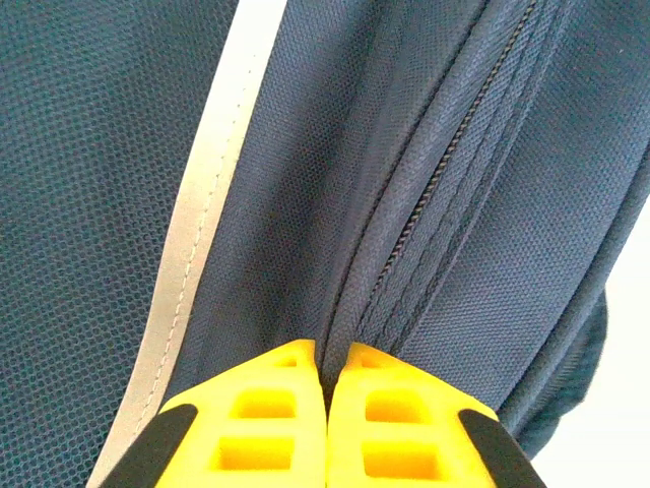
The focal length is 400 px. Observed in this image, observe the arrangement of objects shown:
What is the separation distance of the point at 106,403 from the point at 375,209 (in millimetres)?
93

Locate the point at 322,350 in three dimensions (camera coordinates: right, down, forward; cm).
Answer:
(0.0, 2.2, 8.1)

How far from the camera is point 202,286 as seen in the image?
4.51 inches

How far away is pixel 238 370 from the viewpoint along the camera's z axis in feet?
0.25

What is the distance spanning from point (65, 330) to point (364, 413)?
0.09 m

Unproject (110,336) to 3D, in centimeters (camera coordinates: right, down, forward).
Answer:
(-6.1, 2.6, 11.2)

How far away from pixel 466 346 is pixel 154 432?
0.08 metres

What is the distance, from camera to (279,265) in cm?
11.7

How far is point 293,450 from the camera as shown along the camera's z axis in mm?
55

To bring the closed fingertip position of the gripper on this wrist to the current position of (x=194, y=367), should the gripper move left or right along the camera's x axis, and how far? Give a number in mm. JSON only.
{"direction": "left", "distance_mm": 38}

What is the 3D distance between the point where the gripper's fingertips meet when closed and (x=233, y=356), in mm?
35

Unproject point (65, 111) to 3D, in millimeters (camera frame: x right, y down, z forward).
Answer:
(-71, -36, 108)

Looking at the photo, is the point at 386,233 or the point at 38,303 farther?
the point at 38,303

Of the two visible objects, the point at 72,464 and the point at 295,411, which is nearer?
the point at 295,411

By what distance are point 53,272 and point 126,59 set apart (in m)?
0.06

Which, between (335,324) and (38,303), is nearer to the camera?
(335,324)

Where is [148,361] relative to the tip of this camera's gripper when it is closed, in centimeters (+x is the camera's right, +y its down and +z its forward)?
(-5.1, 0.4, 1.6)

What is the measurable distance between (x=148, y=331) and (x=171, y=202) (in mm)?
38

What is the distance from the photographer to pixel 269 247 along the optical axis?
117mm

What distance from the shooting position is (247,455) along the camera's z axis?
60 mm

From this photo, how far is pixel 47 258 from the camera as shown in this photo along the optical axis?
4.21 inches

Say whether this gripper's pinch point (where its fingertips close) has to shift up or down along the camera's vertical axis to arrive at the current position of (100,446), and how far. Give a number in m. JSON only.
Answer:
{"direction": "down", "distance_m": 0.026}

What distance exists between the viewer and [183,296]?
11.4 cm

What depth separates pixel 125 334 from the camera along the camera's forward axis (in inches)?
4.42

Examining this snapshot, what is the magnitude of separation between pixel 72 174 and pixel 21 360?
52 millimetres
